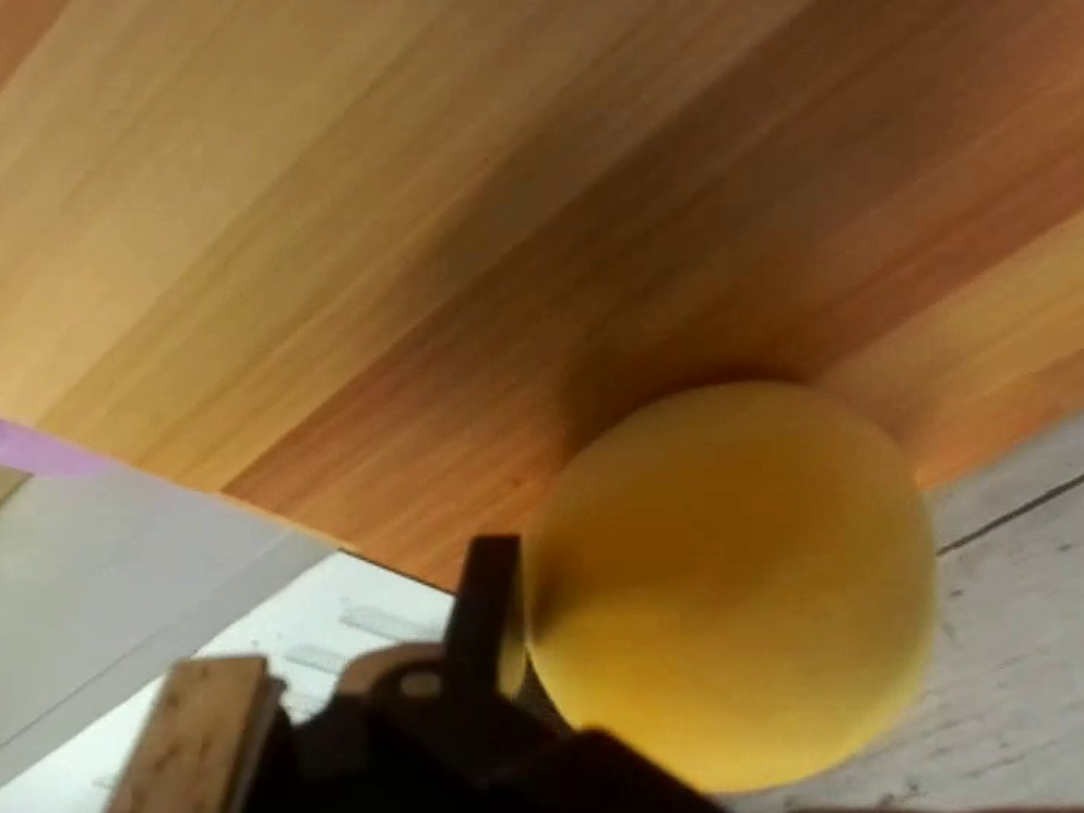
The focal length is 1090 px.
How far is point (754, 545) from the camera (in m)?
0.151
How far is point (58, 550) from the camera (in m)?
0.299
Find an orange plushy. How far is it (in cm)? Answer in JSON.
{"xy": [731, 590], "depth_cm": 14.9}
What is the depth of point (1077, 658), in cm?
19.5
